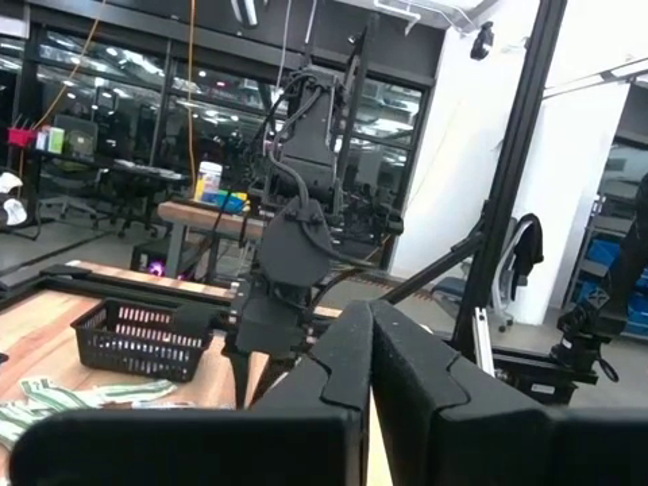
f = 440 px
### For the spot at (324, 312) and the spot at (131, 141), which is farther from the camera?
spot at (131, 141)

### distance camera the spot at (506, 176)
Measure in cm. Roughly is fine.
72

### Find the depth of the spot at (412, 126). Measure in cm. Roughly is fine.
374

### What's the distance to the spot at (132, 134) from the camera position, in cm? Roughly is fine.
364

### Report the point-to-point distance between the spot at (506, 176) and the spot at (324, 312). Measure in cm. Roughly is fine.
40

